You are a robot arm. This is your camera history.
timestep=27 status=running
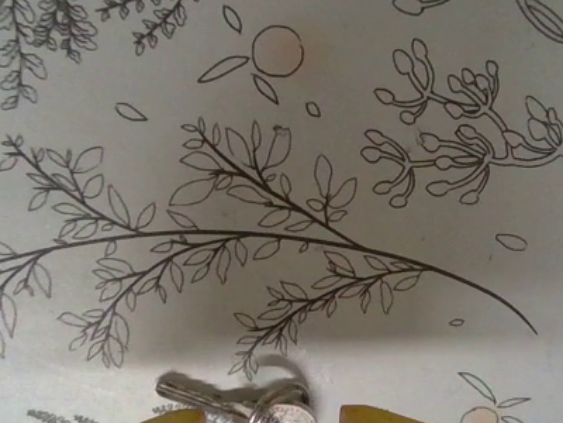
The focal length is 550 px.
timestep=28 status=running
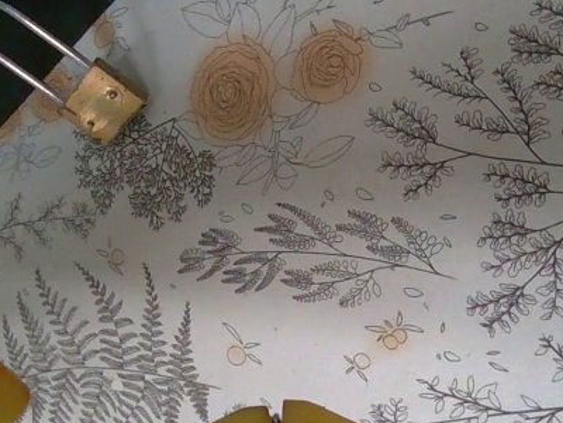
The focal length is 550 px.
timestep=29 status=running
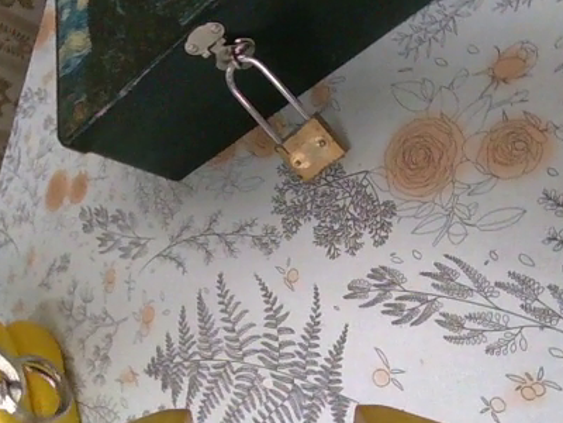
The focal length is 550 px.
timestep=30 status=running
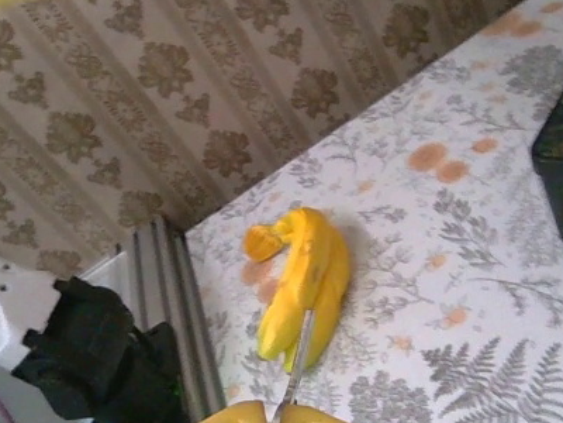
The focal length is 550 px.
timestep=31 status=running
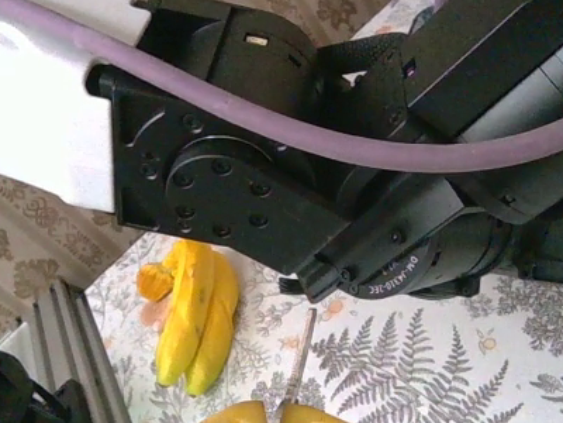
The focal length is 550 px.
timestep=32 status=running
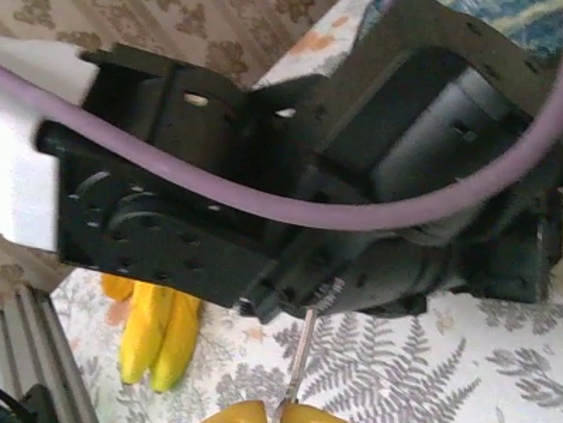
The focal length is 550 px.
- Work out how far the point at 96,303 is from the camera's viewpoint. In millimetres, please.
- 592 millimeters
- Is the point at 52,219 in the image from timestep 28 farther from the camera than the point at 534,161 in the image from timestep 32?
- yes
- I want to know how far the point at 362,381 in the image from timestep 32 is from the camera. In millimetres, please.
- 351 millimeters
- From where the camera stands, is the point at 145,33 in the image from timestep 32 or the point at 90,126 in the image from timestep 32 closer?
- the point at 90,126 in the image from timestep 32
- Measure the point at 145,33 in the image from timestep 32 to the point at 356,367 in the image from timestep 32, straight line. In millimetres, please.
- 530 millimeters
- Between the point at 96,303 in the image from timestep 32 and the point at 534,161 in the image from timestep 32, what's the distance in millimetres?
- 527 millimeters
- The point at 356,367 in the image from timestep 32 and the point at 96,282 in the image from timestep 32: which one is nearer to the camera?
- the point at 356,367 in the image from timestep 32
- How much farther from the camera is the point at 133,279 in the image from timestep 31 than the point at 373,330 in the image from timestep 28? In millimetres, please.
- 439 millimeters
